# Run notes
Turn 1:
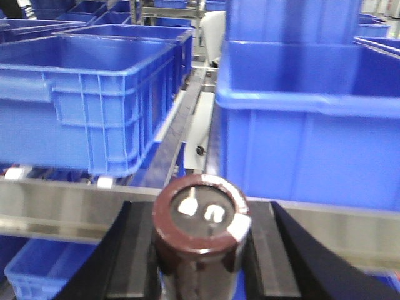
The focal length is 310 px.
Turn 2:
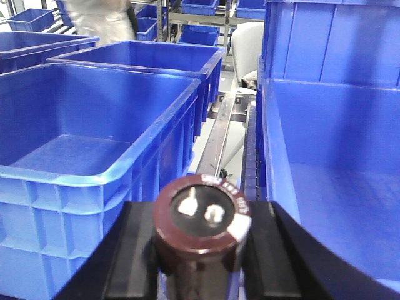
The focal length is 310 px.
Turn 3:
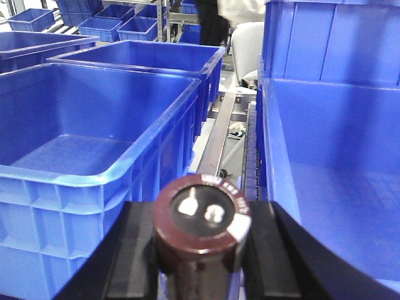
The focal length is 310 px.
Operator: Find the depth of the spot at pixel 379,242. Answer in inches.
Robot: 17.6in, roughly.
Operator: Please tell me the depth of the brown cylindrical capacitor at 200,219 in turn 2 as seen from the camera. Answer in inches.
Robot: It's 3.4in away.
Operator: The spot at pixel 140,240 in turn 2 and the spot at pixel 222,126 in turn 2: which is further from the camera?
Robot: The spot at pixel 222,126 in turn 2 is more distant.
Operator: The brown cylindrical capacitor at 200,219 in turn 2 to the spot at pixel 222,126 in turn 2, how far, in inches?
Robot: Just about 26.2in.
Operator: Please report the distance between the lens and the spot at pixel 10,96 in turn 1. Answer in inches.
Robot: Roughly 16.0in.
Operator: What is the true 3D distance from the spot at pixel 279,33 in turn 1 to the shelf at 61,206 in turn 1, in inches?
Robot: 24.0in
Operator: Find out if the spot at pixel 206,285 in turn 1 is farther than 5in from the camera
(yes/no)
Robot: no
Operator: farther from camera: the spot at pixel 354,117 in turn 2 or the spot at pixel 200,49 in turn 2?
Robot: The spot at pixel 200,49 in turn 2.
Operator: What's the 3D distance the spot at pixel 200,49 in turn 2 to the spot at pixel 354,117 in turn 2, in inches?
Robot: Approximately 22.1in.
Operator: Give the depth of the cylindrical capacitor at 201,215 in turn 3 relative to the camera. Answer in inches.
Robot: 3.5in or so.
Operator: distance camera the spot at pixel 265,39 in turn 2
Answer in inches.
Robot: 25.3in.
